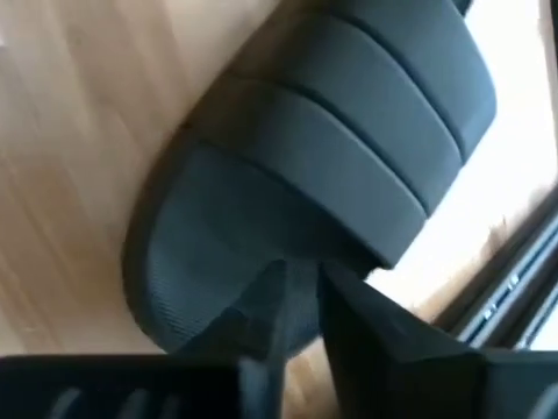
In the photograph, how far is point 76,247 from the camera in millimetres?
119

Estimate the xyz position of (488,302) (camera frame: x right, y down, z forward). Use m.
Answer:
(0.154, 0.068, 0.278)

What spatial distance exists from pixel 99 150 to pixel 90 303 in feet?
0.17

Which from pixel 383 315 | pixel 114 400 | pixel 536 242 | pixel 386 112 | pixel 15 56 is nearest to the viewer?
pixel 114 400

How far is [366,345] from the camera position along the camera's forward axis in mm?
70

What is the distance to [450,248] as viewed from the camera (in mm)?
257

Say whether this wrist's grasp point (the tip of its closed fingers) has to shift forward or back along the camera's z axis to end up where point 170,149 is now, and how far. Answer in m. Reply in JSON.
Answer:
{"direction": "forward", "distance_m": 0.027}

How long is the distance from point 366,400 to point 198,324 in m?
0.08

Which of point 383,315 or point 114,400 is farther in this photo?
point 383,315

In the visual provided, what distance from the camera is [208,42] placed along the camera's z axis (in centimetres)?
14.4

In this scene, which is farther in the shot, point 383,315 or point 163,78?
point 163,78

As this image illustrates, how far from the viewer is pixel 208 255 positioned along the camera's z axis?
132mm

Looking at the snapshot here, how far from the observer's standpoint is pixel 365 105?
0.415ft

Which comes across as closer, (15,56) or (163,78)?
(15,56)

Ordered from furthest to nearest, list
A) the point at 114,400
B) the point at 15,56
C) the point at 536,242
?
1. the point at 536,242
2. the point at 15,56
3. the point at 114,400

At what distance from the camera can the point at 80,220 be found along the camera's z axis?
120mm

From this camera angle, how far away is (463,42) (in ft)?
0.48

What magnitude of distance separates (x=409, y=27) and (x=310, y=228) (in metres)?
0.08

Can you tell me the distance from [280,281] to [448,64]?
110 mm

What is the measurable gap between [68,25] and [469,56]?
0.474 feet

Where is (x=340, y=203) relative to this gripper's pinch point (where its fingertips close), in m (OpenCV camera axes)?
(0.012, -0.021, 0.017)

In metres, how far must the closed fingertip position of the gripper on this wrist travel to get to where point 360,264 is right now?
0.04

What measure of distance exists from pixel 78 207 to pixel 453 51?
0.15 metres

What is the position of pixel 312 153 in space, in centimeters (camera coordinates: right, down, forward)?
(1.1, -1.8, 12.1)

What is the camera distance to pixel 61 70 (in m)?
0.11

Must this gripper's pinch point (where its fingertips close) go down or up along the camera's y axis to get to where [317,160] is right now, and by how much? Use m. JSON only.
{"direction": "up", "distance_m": 0.034}

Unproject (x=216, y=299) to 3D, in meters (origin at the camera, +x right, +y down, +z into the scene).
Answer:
(-0.022, 0.032, 0.135)
